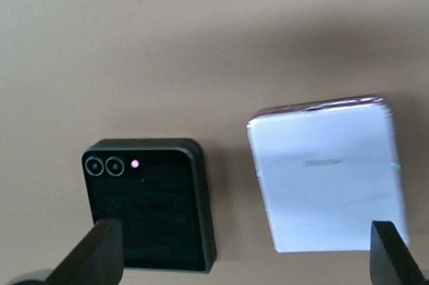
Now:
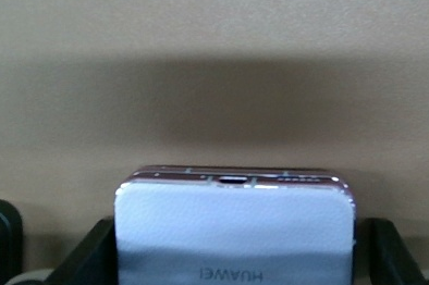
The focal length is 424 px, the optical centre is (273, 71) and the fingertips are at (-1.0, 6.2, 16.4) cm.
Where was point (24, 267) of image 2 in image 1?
[207, 174]
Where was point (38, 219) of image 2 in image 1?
[210, 146]
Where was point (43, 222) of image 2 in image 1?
[213, 148]
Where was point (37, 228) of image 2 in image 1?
[211, 151]
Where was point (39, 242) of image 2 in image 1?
[213, 158]
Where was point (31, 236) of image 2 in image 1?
[208, 156]
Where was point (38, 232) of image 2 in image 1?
[212, 153]
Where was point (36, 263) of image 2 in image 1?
[213, 171]
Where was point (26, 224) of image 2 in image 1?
[204, 150]
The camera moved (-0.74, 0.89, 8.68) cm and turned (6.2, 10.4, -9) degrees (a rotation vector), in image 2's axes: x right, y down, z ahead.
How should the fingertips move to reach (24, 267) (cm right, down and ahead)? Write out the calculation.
Same point in image 1: (207, 174)
Lens distortion: small
Without the rotation = (207, 174) rotated by (-6.2, -10.4, 9) degrees = (101, 212)
Shift in x = 101 - 24 = 77 px
Pixels from centre = 101 - 273 = -172 px
Depth = (focal length * move right - pixels from centre * move ahead) / shift = (424 * (-0.74) - (-172) * 8.68) / 77 = (-313.76 - (-1492.96)) / 77 = 1179.2 / 77 = 15.3 cm
Right of the camera ≈ -9.1 cm
Down from the camera ≈ 7.2 cm
Offset = (right, down, depth) - fingertips = (-9.1, 7.2, 15.3) - (-1.0, 6.2, 16.4) = (-8.1, 1.0, -1.1) cm
If I closed now, would that point be between the fingertips? no
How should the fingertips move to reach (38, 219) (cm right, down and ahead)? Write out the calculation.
Same point in image 1: (210, 146)
Lens distortion: small
Without the rotation = (210, 146) rotated by (-6.2, -10.4, 9) degrees = (110, 181)
Shift in x = 110 - 38 = 72 px
Pixels from centre = 110 - 273 = -163 px
Depth = (focal length * move right - pixels from centre * move ahead) / shift = (424 * (-0.74) - (-163) * 8.68) / 72 = (-313.76 - (-1414.84)) / 72 = 1101.08 / 72 = 15.3 cm
Right of the camera = (x - centre x) * depth / focal length = (38 - 273) * 15.3 / 424 = -8.5 cm
Down from the camera = (y - centre y) * depth / focal length = (219 - 71) * 15.3 / 424 = 5.3 cm
Offset = (right, down, depth) - fingertips = (-8.5, 5.3, 15.3) - (-1.0, 6.2, 16.4) = (-7.5, -0.9, -1.1) cm
If I closed now, would that point be between the fingertips? no
